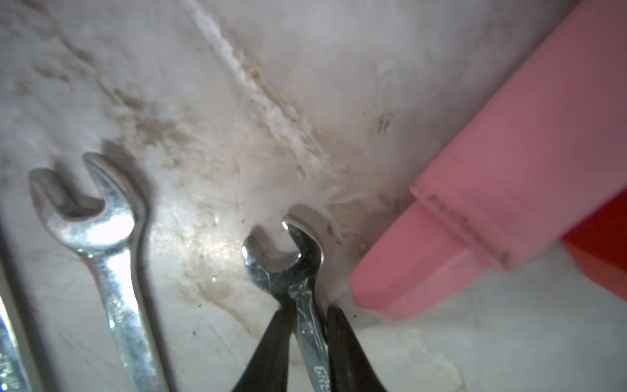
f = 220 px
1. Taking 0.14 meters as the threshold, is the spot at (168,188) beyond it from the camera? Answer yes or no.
no
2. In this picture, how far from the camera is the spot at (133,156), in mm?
73 millimeters
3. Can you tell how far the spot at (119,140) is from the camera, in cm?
7 centimeters
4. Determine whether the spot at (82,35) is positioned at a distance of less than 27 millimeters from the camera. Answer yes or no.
no
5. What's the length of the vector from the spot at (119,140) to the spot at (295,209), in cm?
6 centimeters
